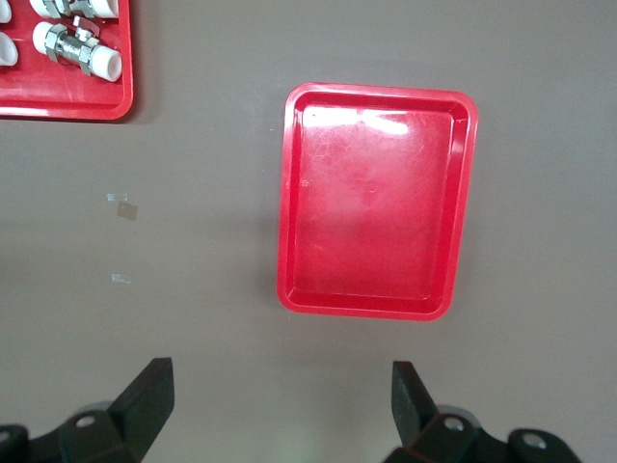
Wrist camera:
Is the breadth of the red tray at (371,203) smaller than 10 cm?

no

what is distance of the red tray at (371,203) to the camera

55.9 cm

